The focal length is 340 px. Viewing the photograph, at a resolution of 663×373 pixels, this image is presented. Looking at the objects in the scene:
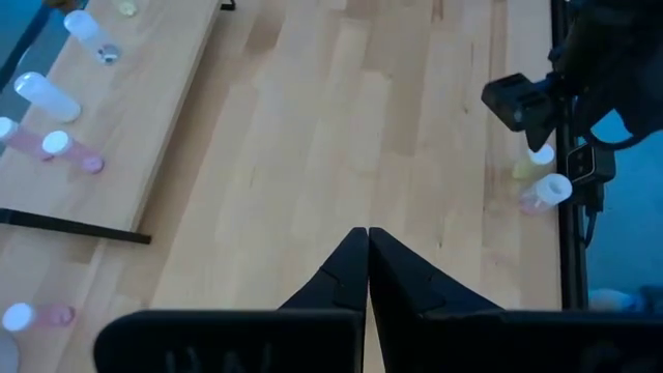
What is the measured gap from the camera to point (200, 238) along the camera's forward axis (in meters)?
0.42

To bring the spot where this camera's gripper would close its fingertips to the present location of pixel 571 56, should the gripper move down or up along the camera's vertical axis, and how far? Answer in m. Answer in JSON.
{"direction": "up", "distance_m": 0.128}

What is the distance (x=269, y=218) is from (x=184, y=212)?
11.2cm

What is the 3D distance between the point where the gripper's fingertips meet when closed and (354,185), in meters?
0.34

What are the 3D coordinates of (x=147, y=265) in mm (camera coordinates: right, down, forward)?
(-232, 94, 412)

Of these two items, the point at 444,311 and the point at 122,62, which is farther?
the point at 122,62

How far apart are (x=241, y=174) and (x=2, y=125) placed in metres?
0.26

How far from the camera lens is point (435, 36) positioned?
0.53 metres

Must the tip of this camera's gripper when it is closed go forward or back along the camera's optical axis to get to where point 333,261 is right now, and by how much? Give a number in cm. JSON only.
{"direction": "back", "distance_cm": 2.9}

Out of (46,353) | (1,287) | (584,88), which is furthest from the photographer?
(1,287)

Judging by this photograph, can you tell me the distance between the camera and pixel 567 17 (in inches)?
21.12

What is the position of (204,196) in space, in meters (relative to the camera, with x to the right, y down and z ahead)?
(-0.172, 0.009, 0.442)

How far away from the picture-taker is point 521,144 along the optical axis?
1.513 feet

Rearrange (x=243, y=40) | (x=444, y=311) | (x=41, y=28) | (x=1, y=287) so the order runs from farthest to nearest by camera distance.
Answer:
(x=41, y=28)
(x=243, y=40)
(x=1, y=287)
(x=444, y=311)

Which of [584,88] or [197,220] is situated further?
[197,220]

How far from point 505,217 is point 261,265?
0.31 m

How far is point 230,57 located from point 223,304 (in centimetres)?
36.6

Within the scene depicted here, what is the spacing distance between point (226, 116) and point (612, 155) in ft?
1.64

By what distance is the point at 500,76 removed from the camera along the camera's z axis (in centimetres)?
50.2

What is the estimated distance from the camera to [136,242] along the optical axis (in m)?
0.40

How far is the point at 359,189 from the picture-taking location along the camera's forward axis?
0.44 m

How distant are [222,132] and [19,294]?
12.37 inches

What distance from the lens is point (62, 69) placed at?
46.0 cm

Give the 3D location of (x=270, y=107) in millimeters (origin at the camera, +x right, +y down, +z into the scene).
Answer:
(-93, -120, 488)

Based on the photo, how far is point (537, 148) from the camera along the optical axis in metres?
0.36

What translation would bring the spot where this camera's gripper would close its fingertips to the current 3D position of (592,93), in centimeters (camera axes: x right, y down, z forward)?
(20.8, -10.0, 17.1)

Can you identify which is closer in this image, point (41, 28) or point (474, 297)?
point (474, 297)
